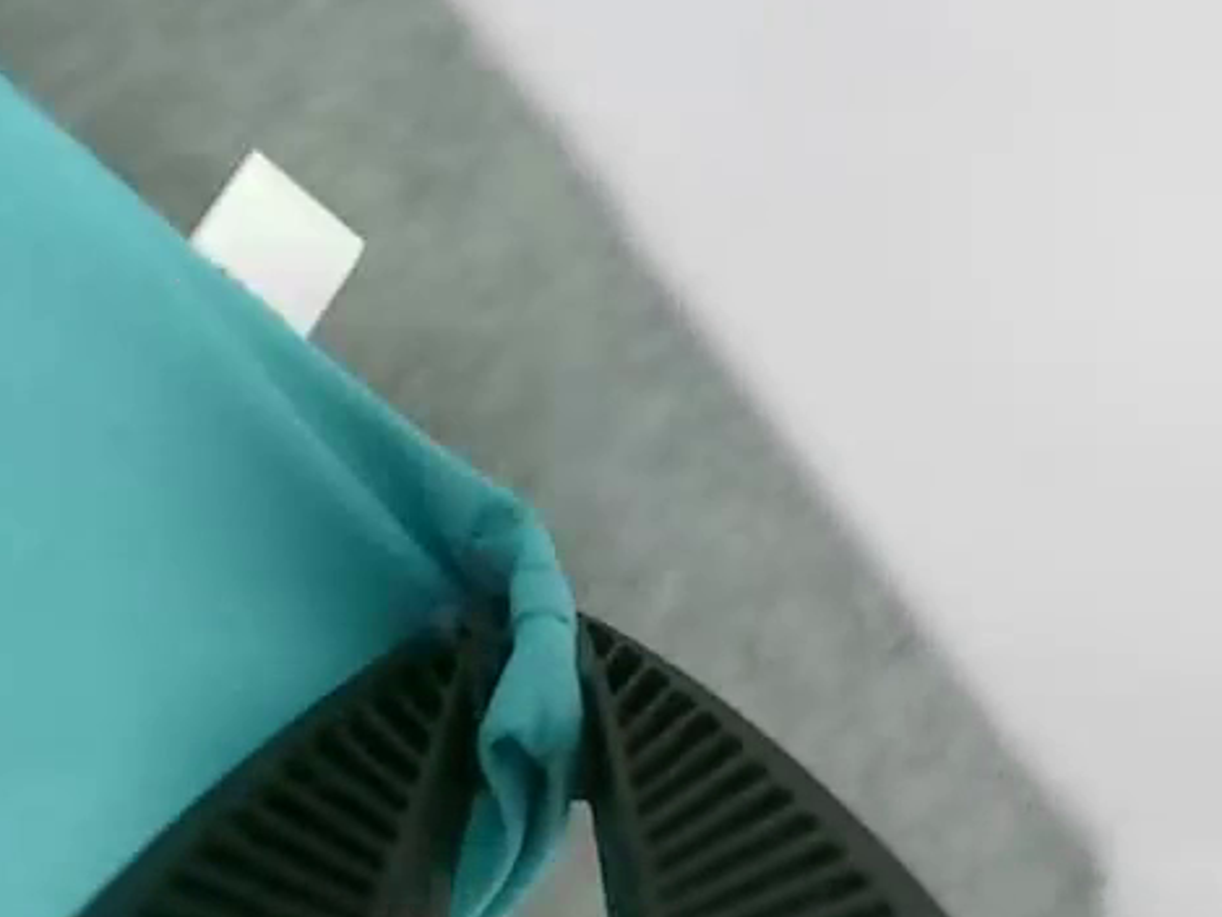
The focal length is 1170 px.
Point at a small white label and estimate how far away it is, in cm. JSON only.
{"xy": [274, 238], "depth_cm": 27.5}
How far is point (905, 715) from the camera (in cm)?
42.6
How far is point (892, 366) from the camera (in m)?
0.348
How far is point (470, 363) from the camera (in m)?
0.312
